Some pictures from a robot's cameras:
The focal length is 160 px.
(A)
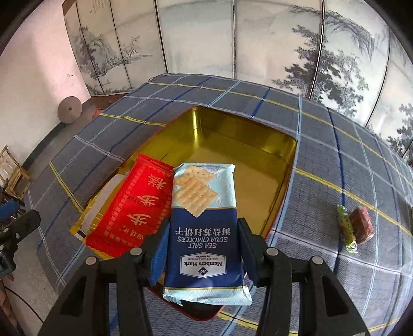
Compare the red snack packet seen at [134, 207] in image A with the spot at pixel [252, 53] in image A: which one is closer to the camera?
Of the red snack packet seen at [134, 207] in image A and the spot at pixel [252, 53] in image A, the lower depth value goes to the red snack packet seen at [134, 207] in image A.
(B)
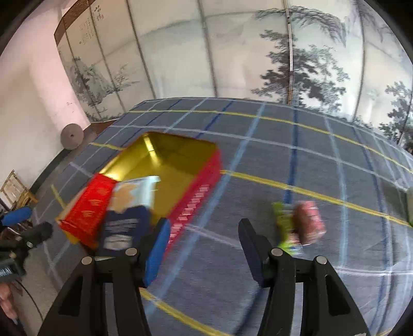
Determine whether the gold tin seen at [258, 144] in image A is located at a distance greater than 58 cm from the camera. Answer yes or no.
No
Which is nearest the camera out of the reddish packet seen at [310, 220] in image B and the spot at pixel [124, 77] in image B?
From the camera's viewpoint, the closer of the reddish packet seen at [310, 220] in image B and the spot at pixel [124, 77] in image B is the reddish packet seen at [310, 220] in image B.
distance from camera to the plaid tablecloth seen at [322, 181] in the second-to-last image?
The depth of the plaid tablecloth seen at [322, 181] in the second-to-last image is 20.2 cm.
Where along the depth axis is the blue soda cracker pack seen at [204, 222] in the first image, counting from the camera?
Measured from the camera, the blue soda cracker pack seen at [204, 222] in the first image is 11.1 cm away.
